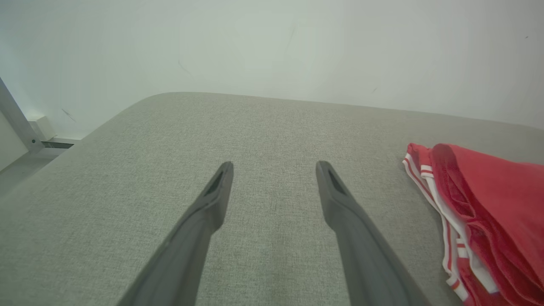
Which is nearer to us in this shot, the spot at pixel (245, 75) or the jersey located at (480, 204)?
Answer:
jersey located at (480, 204)
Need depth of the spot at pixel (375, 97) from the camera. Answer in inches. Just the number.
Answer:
24.7
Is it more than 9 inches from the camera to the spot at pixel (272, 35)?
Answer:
Yes
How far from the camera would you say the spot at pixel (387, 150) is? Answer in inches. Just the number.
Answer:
12.1
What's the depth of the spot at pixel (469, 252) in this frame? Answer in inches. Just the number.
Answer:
6.9
